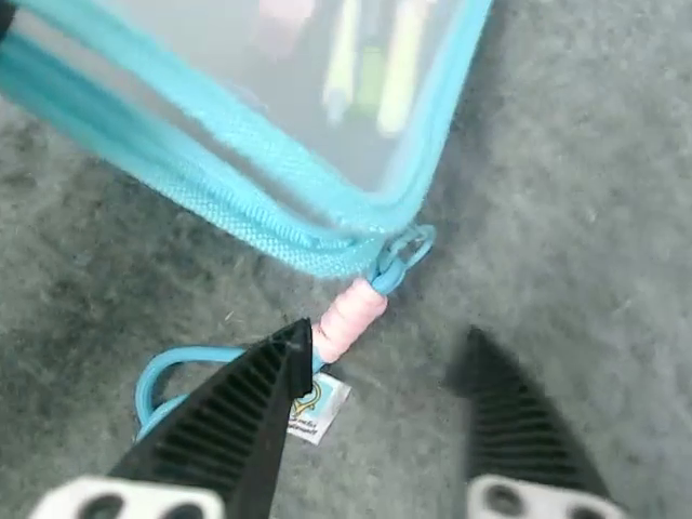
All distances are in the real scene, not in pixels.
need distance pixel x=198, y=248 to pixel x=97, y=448 87 mm
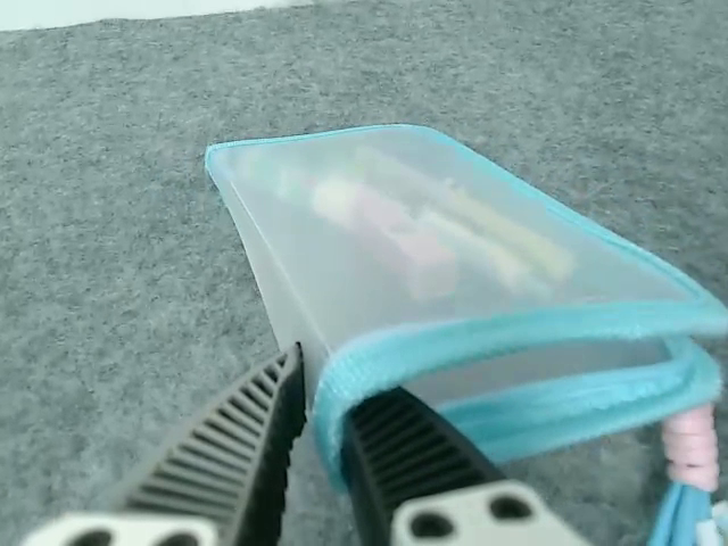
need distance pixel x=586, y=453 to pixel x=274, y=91 241 mm
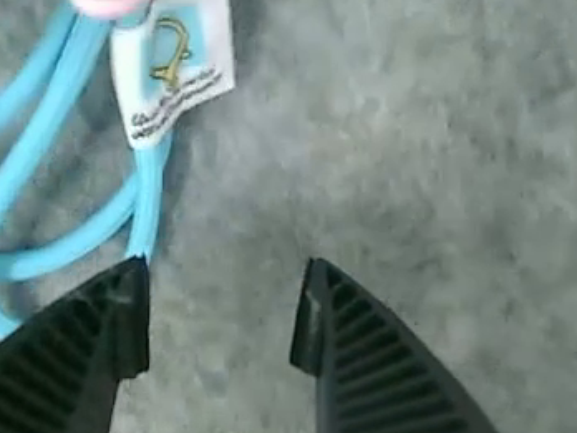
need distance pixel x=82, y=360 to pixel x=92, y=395 6 mm
